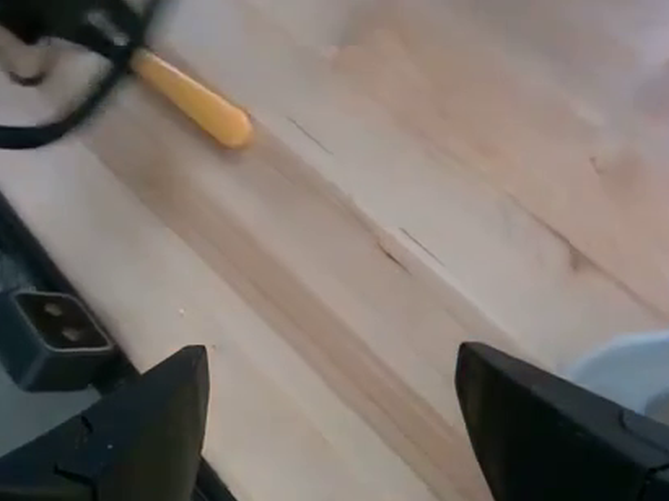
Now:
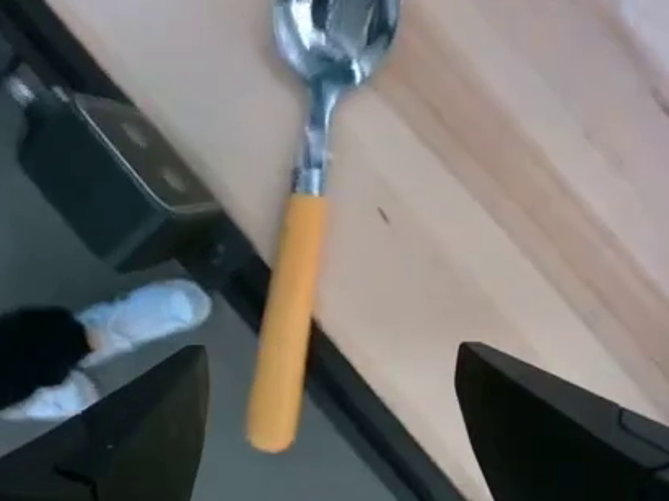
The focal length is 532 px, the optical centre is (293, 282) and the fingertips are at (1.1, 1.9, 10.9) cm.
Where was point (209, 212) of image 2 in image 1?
[97, 353]
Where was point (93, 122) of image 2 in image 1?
[18, 303]
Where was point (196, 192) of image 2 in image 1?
[89, 341]
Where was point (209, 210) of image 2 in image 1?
[97, 352]
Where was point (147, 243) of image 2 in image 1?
[42, 372]
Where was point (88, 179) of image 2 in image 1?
[12, 337]
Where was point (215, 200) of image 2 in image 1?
[108, 347]
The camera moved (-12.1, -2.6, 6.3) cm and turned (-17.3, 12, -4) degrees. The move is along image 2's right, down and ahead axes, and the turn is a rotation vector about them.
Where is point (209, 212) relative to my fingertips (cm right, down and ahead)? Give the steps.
In image 1: (97, 353)
Lens distortion: small
Without the rotation = (97, 353) rotated by (17.3, -12, 4) degrees = (-45, 170)
Parallax in x = -45 − 209 = -254 px
Pixels from centre = -45 − 293 = -338 px
Depth = (focal length × move right − pixels from centre × move ahead) / parallax = (532 × (-12.1) − (-338) × 6.3) / (-254) = (-6437.2 − (-2129.4)) / (-254) = -4307.8 / (-254) = 17.0 cm
Right of the camera = (x − centre x) × depth / focal length = (209 − 293) × 17.0 / 532 = -2.7 cm
Down from the camera = (y − centre y) × depth / focal length = (212 − 282) × 17.0 / 532 = -2.2 cm
Offset = (right, down, depth) − fingertips = (-2.7, -2.2, 17.0) − (1.1, 1.9, 10.9) = (-3.8, -4.1, 6.1) cm
Between the fingers? no
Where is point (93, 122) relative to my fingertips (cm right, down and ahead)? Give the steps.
In image 1: (18, 303)
Lens distortion: small
Without the rotation = (18, 303) rotated by (17.3, -12, 4) degrees = (-155, 101)
Parallax in x = -155 − 93 = -248 px
Pixels from centre = -155 − 293 = -448 px
Depth = (focal length × move right − pixels from centre × move ahead) / parallax = (532 × (-12.1) − (-448) × 6.3) / (-248) = (-6437.2 − (-2822.4)) / (-248) = -3614.8 / (-248) = 14.6 cm
Right of the camera = (x − centre x) × depth / focal length = (93 − 293) × 14.6 / 532 = -5.5 cm
Down from the camera = (y − centre y) × depth / focal length = (122 − 282) × 14.6 / 532 = -4.4 cm
Offset = (right, down, depth) − fingertips = (-5.5, -4.4, 14.6) − (1.1, 1.9, 10.9) = (-6.6, -6.3, 3.7) cm
Between the fingers? no
